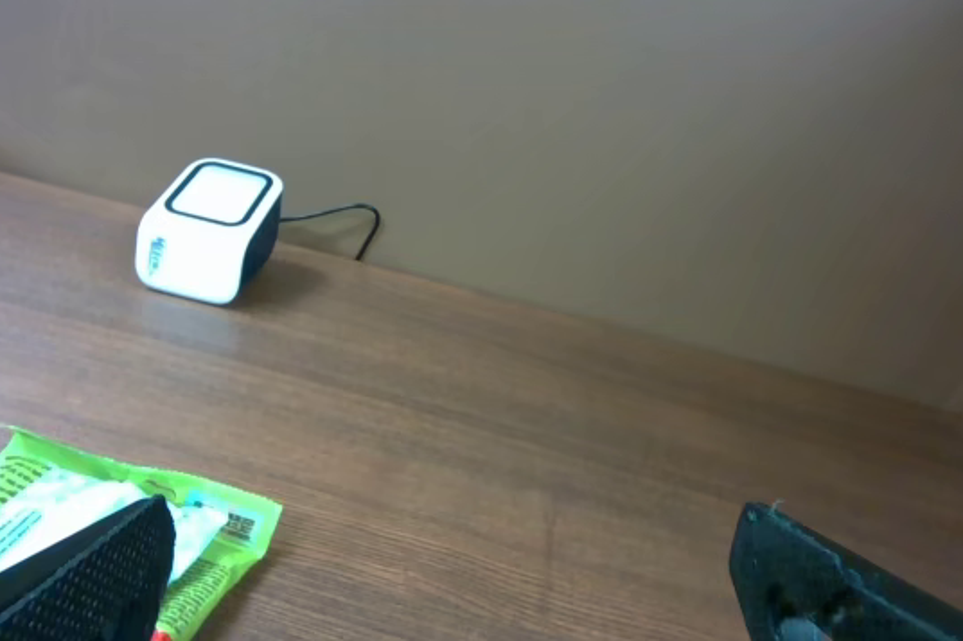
To reach the larger green snack pouch located at <9, 516>, the hand has to go left.
The approach depth from the fingertips to the larger green snack pouch located at <9, 516> is about 4.2 inches.
